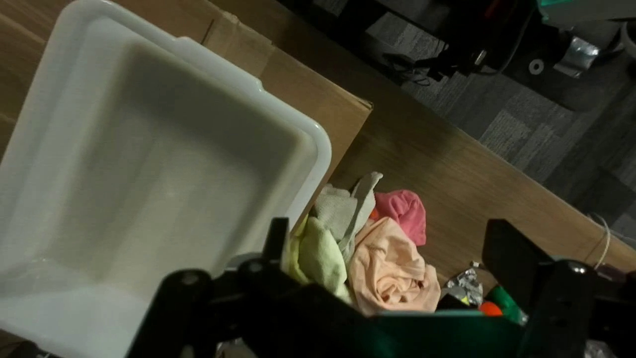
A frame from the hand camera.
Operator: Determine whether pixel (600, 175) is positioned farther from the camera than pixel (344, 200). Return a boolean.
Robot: True
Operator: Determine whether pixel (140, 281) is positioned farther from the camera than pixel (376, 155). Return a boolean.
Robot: False
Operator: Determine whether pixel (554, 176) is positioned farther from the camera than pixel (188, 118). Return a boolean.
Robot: True
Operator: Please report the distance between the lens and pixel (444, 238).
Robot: 80 cm.
